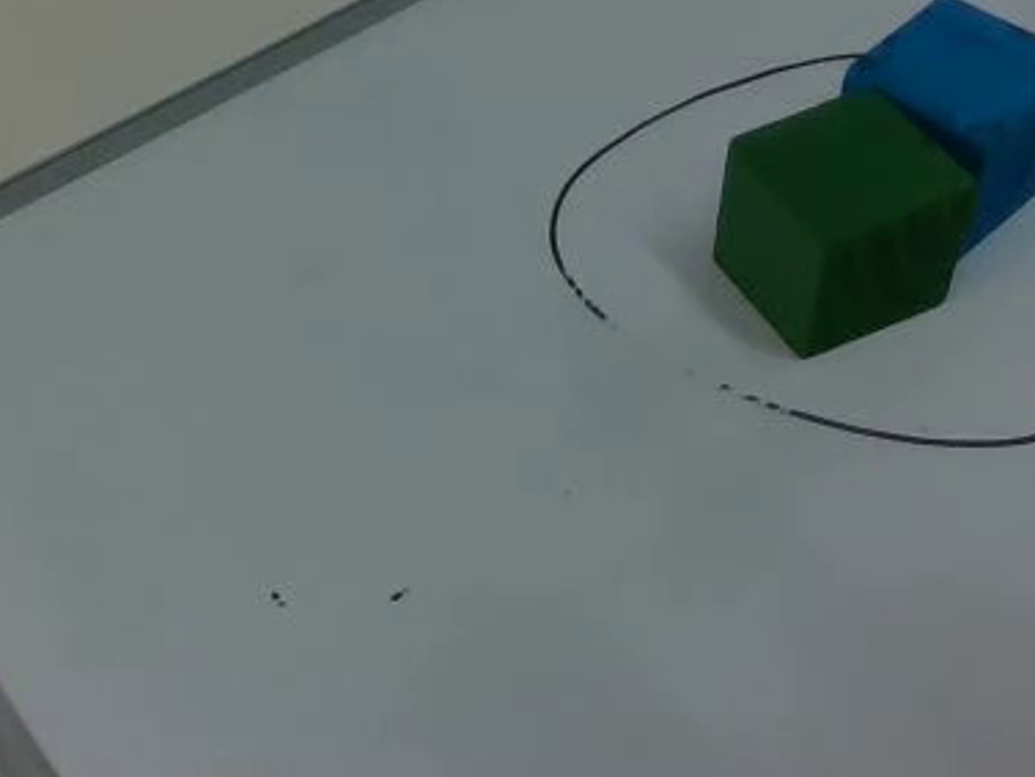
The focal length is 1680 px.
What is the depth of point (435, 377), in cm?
51.0
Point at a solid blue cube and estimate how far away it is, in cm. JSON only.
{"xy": [975, 78], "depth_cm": 49.1}
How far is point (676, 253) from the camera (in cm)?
53.2
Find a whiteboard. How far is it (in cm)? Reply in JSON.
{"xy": [676, 720], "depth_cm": 42.5}
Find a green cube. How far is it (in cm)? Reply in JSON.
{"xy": [849, 207], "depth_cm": 46.6}
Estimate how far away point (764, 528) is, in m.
0.460
